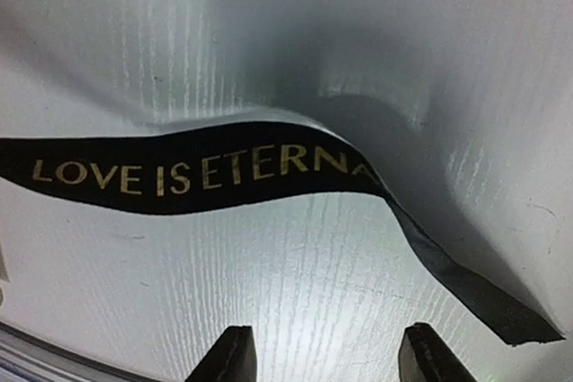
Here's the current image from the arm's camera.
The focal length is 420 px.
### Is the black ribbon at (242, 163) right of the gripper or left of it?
For the black ribbon at (242, 163), it's left.

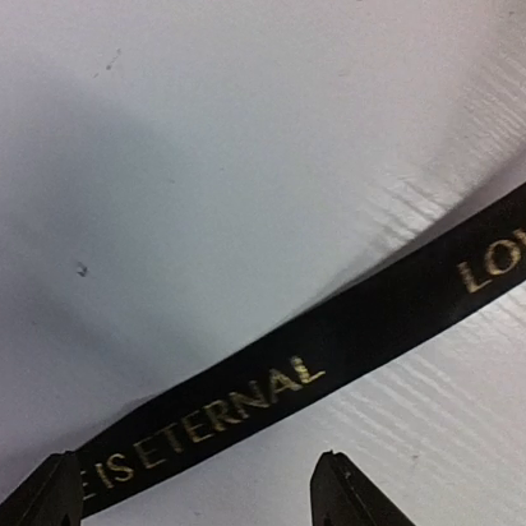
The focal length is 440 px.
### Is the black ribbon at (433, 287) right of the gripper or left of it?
For the black ribbon at (433, 287), it's right.

